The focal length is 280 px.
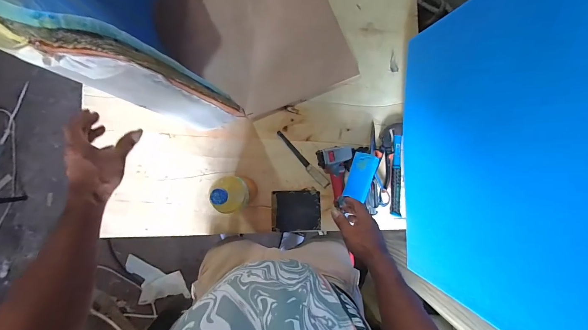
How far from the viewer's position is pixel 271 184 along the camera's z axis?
0.807 metres

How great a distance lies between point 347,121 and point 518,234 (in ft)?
1.580

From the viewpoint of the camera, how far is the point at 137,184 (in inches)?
31.66

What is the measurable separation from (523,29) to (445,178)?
340mm

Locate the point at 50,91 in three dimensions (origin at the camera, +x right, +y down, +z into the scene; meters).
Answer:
(-1.125, -0.342, 1.328)

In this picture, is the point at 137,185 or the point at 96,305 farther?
the point at 96,305

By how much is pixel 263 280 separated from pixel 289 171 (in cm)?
45.4

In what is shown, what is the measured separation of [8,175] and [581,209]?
1.962m

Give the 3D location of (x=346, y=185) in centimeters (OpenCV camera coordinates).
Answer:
(14.8, 5.5, 77.5)

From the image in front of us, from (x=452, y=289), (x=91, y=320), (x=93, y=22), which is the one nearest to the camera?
(x=93, y=22)

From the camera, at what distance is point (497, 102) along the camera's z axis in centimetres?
56.1

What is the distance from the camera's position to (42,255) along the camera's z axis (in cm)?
36.5

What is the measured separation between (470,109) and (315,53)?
16.85 inches

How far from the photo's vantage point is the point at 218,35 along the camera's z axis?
31.23 inches

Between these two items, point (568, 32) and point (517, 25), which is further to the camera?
point (517, 25)

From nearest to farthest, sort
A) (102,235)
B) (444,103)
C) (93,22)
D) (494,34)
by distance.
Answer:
(93,22), (494,34), (444,103), (102,235)

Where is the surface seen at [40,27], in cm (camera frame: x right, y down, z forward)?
(-24.8, -13.6, 27.9)

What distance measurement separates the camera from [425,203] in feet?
2.408

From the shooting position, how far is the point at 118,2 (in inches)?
25.56

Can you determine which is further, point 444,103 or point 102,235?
point 102,235

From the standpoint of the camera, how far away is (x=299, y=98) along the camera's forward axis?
2.684ft

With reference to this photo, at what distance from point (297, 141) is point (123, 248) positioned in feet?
3.387

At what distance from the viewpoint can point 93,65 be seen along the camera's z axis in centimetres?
32.4
